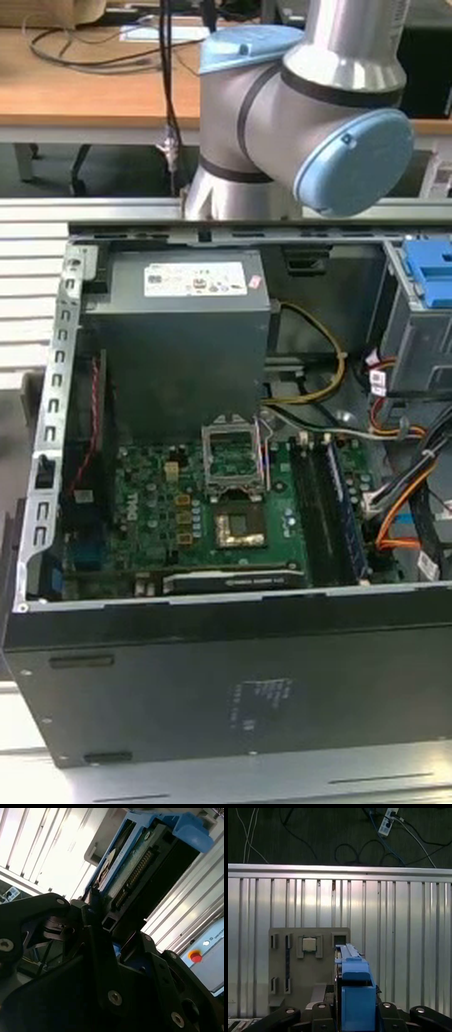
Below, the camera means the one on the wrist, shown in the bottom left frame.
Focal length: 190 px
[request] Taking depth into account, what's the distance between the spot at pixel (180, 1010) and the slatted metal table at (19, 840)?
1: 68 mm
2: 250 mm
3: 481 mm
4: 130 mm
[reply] 3
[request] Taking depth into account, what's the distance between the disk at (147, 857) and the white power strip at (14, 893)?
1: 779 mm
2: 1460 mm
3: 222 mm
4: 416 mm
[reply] 2
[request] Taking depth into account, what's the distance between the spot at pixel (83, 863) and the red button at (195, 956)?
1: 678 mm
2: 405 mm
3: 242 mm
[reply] 2
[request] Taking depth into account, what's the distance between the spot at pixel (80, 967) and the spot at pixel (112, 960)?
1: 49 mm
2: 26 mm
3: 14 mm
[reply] 3
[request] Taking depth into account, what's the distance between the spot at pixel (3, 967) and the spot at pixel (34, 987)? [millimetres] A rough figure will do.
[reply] 13 mm
